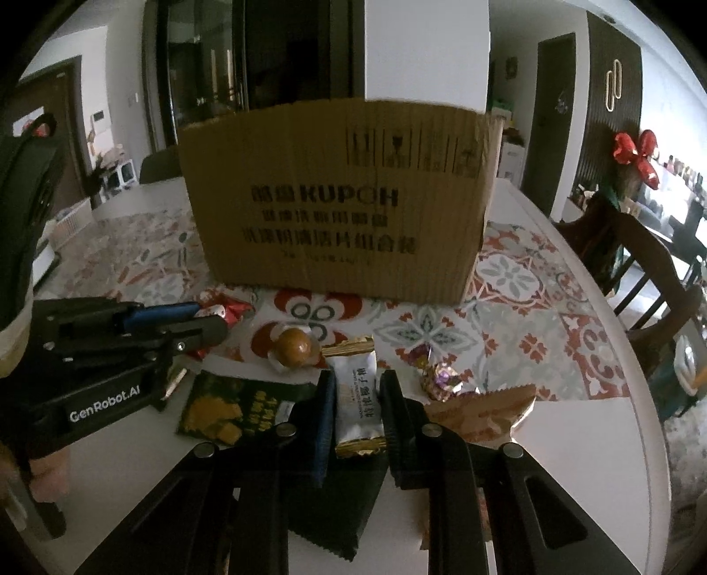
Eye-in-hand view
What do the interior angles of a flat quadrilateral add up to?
They add up to 360 degrees.

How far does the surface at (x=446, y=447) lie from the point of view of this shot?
approx. 6 cm

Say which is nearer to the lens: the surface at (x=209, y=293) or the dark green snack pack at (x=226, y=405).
the dark green snack pack at (x=226, y=405)

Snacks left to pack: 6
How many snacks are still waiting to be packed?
6 snacks

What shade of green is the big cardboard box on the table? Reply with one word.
Brown

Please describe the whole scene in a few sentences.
Several wrapped snacks lie on a table partly covered by a patterned cloth, in front of a printed cardboard carton. Black gripper jaws reach in from the bottom with a small packet between them, and another black device is on the left. Wooden chairs, doors and a red shiny decoration can be seen in the room beyond.

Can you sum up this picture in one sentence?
A black gripper holds a small wrapped snack above a table scattered with other snacks, with a cardboard box behind them.

